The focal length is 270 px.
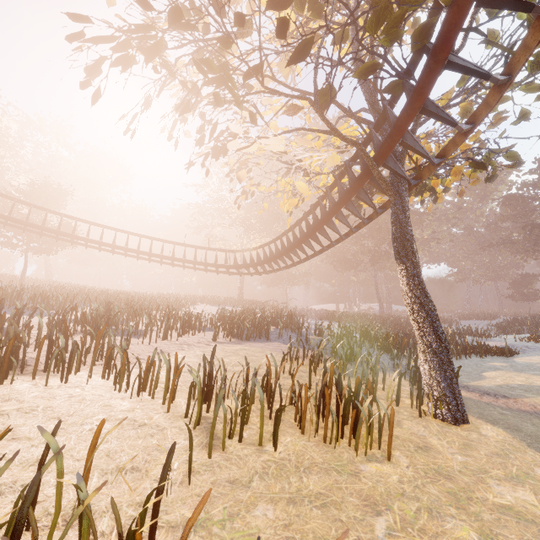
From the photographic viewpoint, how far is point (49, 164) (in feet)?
160

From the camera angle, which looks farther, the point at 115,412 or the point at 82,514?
the point at 115,412

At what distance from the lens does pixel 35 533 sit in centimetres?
204

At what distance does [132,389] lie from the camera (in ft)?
18.5

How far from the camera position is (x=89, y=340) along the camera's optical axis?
9.69m

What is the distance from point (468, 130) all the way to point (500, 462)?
6746mm

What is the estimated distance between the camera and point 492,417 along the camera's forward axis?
699cm

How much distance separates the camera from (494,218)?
6366 cm

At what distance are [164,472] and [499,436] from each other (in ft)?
23.4

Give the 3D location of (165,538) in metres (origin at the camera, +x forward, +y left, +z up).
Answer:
(2.70, 1.04, -2.68)

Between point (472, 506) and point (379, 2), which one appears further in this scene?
point (379, 2)

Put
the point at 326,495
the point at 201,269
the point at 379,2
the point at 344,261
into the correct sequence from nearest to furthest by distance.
the point at 326,495, the point at 379,2, the point at 201,269, the point at 344,261

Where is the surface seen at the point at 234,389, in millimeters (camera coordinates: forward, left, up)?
(6262, 812, -2769)

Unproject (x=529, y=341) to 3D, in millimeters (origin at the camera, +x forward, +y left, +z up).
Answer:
(19844, -19069, -5240)

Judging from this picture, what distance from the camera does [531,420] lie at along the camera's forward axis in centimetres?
698

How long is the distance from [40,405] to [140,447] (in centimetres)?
239

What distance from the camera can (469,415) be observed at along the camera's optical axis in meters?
6.95

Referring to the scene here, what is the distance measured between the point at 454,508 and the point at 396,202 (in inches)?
263

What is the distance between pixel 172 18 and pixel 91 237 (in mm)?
63204

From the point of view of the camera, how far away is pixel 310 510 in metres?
3.26

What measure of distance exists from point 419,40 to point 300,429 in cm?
831

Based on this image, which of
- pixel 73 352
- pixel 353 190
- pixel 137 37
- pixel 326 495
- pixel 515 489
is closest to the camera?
pixel 326 495

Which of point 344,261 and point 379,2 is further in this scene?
point 344,261
